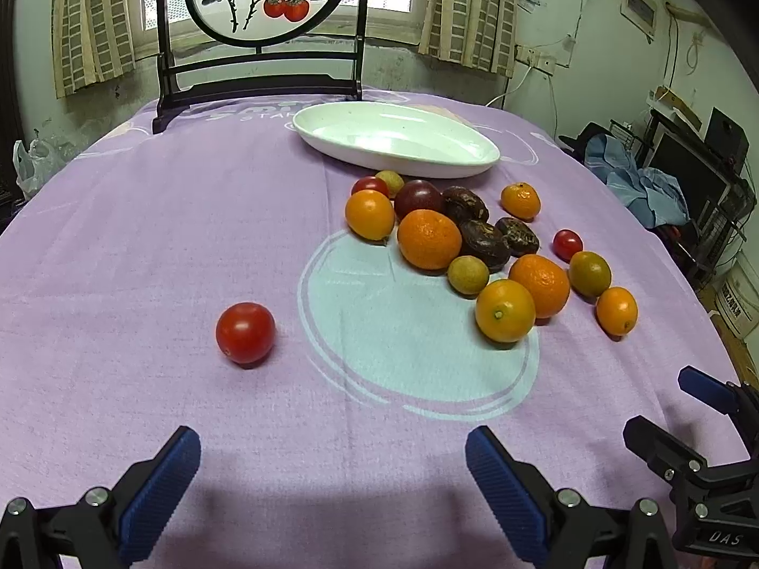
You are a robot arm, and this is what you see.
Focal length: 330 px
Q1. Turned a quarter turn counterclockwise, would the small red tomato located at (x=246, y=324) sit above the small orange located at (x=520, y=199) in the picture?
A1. No.

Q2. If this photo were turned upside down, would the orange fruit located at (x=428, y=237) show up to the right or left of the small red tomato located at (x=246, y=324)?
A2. Left.

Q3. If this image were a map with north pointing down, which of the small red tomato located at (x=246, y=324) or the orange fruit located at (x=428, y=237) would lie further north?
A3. The small red tomato.

